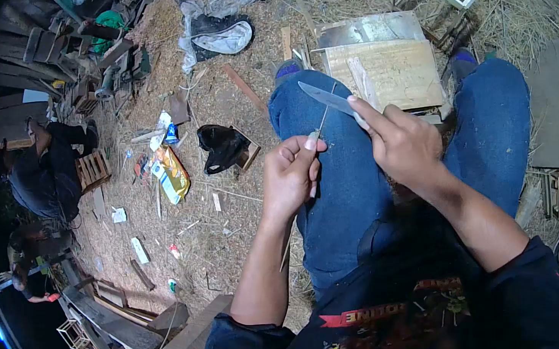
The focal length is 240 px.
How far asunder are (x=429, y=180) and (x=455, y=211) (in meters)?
0.06

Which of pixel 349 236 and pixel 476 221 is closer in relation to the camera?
pixel 476 221

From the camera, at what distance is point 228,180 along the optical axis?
0.98 m

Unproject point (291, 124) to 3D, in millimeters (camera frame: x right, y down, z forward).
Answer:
(17, -74, 345)

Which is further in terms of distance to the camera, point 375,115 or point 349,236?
point 349,236

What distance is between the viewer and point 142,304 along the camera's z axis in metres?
1.40

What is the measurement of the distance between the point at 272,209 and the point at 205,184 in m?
0.80

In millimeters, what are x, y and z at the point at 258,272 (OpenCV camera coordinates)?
(-35, 144, 325)

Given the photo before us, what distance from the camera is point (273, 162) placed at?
0.31m

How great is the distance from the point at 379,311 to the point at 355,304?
44mm

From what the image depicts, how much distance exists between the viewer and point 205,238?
1.06 meters

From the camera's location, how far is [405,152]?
26.0 centimetres

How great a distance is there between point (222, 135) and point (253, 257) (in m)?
0.56

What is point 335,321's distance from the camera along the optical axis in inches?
11.51

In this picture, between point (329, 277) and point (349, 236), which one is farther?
point (329, 277)

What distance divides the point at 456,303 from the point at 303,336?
21.9cm

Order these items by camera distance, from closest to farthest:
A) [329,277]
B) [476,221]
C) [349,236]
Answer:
[476,221] → [349,236] → [329,277]

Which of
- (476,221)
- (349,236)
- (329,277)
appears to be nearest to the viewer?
(476,221)

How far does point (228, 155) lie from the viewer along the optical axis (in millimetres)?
799

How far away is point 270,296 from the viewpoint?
331 millimetres

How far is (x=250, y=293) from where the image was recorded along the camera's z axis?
32.8 centimetres

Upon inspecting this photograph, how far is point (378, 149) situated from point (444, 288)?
0.21 metres

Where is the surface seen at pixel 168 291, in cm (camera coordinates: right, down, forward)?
(-74.9, 73.4, 125.6)
